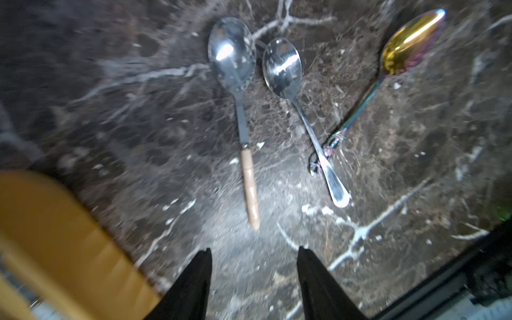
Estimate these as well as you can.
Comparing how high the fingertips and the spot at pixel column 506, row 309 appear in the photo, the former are higher.
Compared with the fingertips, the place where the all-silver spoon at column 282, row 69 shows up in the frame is higher.
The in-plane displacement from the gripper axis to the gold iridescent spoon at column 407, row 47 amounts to 142 millimeters to the right and 97 millimeters up.
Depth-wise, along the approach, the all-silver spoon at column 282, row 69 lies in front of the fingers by 109 millimeters.
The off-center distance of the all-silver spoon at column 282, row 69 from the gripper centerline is 27 millimeters to the right.
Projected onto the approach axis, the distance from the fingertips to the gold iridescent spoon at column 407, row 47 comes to 125 millimeters.
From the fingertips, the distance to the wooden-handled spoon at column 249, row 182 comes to 80 millimeters.
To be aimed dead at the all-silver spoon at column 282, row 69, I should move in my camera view up.
